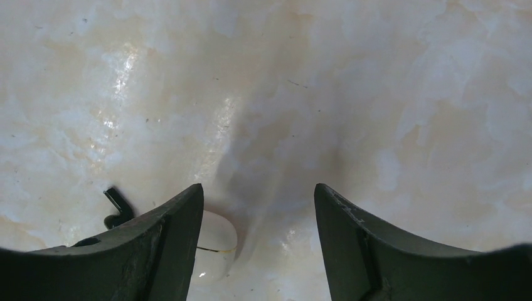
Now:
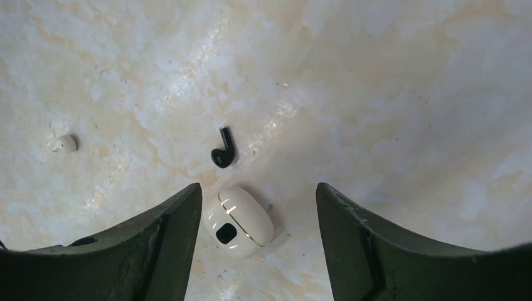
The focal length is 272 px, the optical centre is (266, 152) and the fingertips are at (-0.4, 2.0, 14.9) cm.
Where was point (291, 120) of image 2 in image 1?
[177, 153]
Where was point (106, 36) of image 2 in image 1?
out of view
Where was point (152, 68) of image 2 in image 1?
out of view
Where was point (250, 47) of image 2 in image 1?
[99, 89]
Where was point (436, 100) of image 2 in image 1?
[314, 82]
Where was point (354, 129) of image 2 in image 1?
[246, 140]
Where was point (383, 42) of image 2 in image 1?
[238, 39]
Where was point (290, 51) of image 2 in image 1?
[146, 79]
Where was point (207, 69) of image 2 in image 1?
[62, 130]
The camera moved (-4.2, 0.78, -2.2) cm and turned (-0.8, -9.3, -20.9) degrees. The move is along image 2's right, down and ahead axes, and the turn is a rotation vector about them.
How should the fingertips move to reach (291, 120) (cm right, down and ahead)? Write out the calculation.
In image 1: (177, 153)
Lens distortion: small
With the camera's turn undone = (177, 153) rotated by (0.8, 9.3, 20.9) degrees = (229, 126)
Disparity in x = 229 − 291 = -62 px
Pixels from centre = 229 − 266 = -37 px
Depth = (focal length × move right − pixels from centre × move ahead) / disparity = (272 × (-4.2) − (-37) × (-2.2)) / (-62) = (-1142.4 − 81.4) / (-62) = -1223.8 / (-62) = 19.7 cm
Right of the camera = (x − centre x) × depth / focal length = (291 − 266) × 19.7 / 272 = 1.8 cm
Down from the camera = (y − centre y) × depth / focal length = (120 − 152) × 19.7 / 272 = -2.3 cm
Offset = (right, down, depth) − fingertips = (1.8, -2.3, 19.7) − (-0.4, 2.0, 14.9) = (2.2, -4.3, 4.8) cm
Is that point where the fingertips would close? no
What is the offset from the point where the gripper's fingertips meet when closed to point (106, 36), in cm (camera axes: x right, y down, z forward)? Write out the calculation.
In image 1: out of view, so can't triangulate
Depth ≈ 23.6 cm
Right of the camera ≈ -14.1 cm
Down from the camera ≈ -10.2 cm
Offset = (right, down, depth) − fingertips = (-14.1, -10.2, 23.6) − (-0.4, 2.0, 14.9) = (-13.7, -12.2, 8.7) cm
Is that point where the fingertips would close? no
